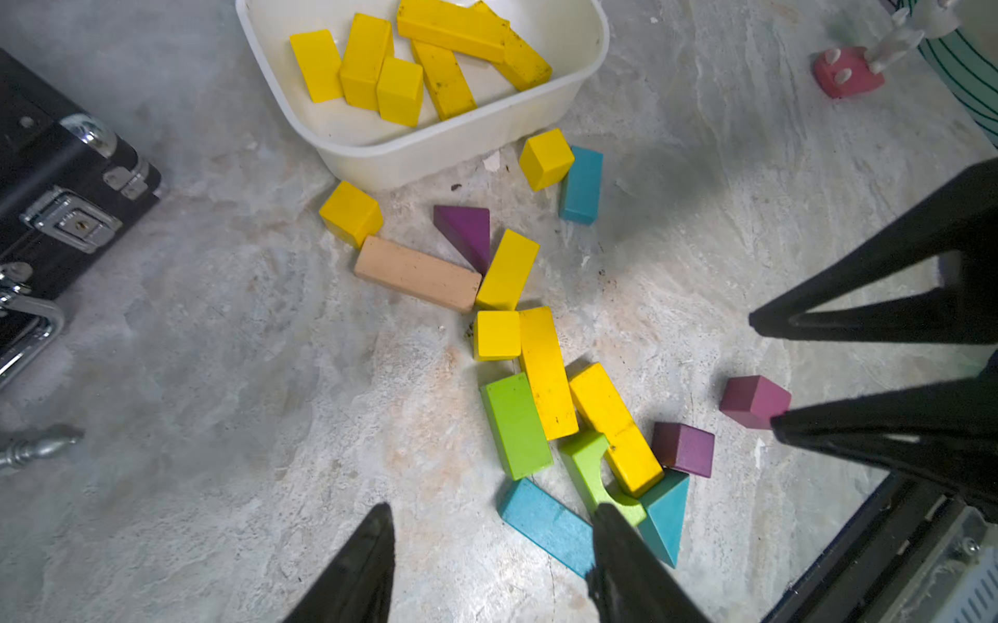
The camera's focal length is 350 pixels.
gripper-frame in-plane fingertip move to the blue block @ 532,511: right by 3 cm, down by 13 cm
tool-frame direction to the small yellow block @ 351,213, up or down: up
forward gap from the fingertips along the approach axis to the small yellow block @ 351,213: 19 cm
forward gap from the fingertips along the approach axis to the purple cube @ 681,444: 12 cm
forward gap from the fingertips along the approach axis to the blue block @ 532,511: 9 cm
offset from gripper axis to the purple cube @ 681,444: right by 13 cm, down by 10 cm
